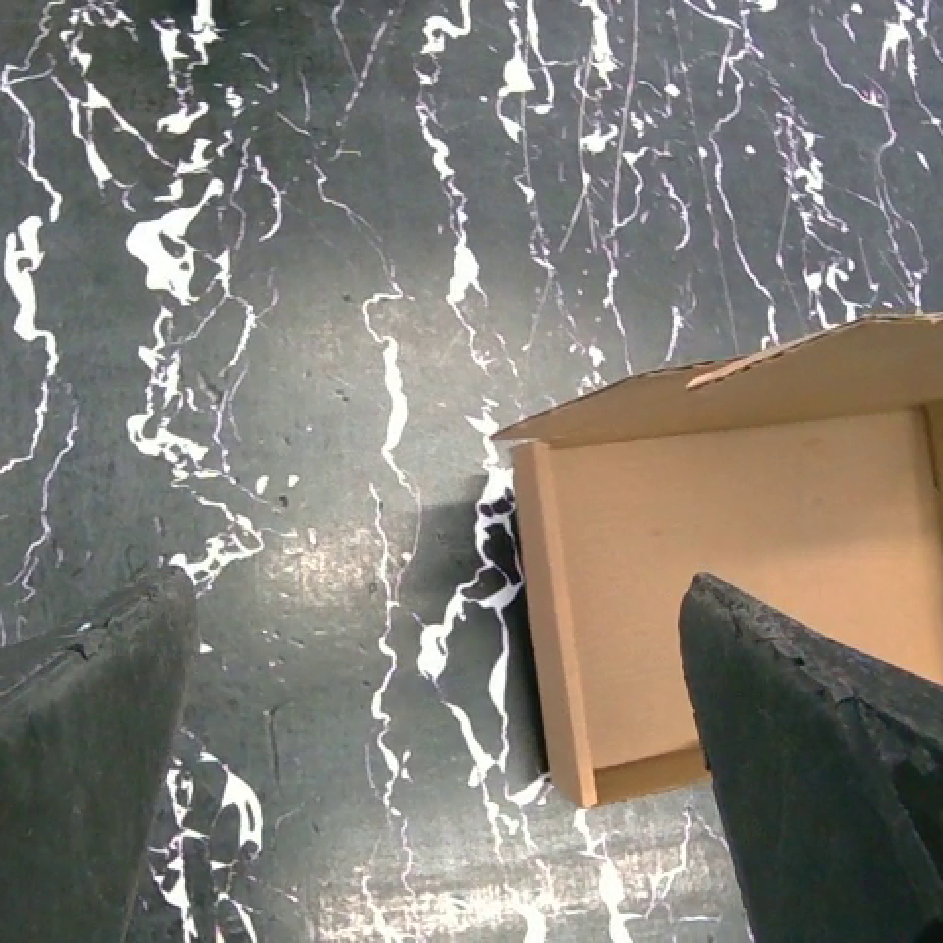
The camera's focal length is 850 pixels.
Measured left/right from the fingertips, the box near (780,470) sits fourteen centimetres right.
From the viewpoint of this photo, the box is thirty-six centimetres away.
